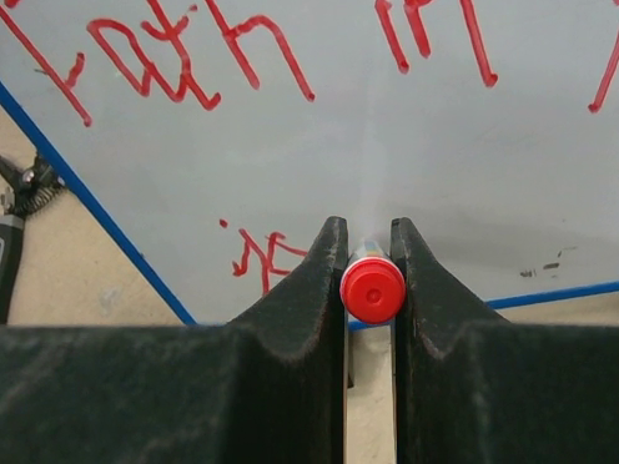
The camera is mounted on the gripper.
The small red plastic cap is approximately 0.4 inches in width.
